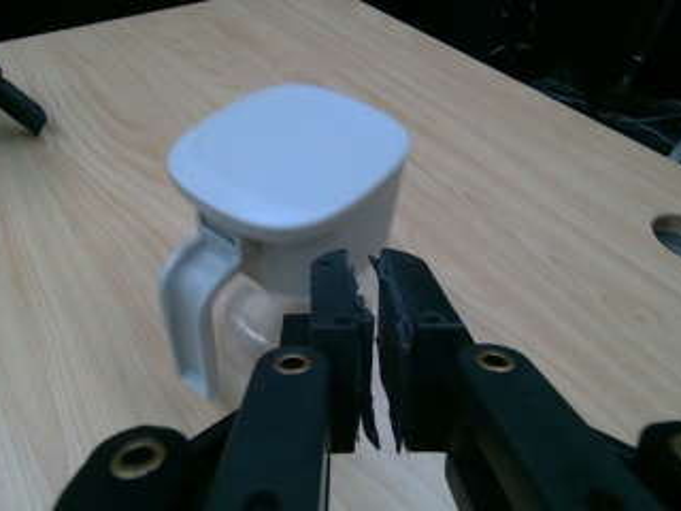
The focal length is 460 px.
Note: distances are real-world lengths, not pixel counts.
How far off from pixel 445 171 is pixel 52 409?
0.970 ft

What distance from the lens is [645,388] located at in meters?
0.24

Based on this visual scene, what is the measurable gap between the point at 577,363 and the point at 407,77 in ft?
1.04

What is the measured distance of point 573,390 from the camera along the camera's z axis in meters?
0.24

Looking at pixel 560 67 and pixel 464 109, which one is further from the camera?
pixel 560 67

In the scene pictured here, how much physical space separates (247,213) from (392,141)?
2.57 inches

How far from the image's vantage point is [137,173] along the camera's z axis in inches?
13.02

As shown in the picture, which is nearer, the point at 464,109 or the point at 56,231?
the point at 56,231

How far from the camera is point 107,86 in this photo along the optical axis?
40.8cm

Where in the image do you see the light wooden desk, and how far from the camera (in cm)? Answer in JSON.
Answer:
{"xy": [533, 213], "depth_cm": 33.2}

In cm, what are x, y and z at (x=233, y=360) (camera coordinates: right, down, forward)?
(-5.5, 5.4, 23.5)

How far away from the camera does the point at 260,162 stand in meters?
0.16

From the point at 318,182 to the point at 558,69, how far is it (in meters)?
2.06

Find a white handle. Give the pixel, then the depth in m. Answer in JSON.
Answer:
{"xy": [198, 290], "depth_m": 0.162}

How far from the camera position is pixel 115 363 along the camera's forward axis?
0.23 m

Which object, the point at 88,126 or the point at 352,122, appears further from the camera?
the point at 88,126

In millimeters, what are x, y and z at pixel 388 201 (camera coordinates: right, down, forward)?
(18, -20, 175)

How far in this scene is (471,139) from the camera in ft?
1.28

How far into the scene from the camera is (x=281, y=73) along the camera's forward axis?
17.65 inches
